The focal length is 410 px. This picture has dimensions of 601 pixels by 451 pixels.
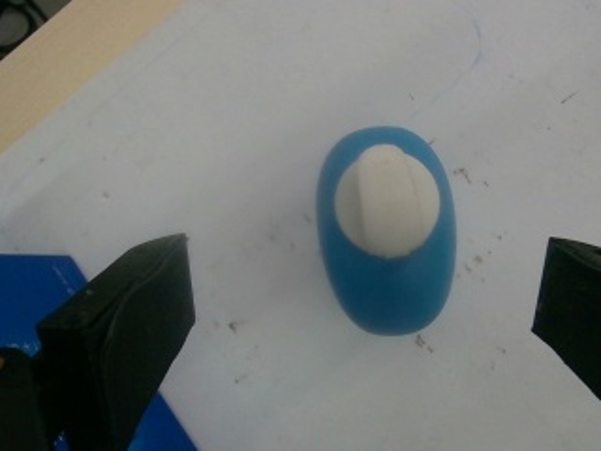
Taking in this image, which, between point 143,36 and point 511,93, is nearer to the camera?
point 511,93

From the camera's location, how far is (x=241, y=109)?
13.33 inches

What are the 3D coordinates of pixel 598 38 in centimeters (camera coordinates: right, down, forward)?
(22.6, -14.2, 29.5)

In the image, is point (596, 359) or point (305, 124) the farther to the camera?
point (305, 124)

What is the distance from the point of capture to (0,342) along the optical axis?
0.24 m

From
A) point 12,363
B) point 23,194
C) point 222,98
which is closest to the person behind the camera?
point 12,363

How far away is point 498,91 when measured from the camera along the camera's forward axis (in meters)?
0.30

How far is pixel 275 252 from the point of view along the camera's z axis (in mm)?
324

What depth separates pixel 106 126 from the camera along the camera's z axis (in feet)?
1.17

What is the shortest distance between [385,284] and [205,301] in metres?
0.22

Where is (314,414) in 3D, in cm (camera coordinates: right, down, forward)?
(1.1, 14.4, 30.9)

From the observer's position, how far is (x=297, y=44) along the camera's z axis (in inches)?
13.18

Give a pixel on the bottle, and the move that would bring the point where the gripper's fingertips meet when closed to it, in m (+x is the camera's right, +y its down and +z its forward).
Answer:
(391, 230), offset (0.012, -0.006, 0.010)

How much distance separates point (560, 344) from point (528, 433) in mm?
258

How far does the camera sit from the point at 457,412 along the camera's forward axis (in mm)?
292

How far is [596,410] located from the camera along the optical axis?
27.7cm

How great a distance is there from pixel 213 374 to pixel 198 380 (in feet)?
0.04

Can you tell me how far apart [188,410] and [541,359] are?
0.27 m
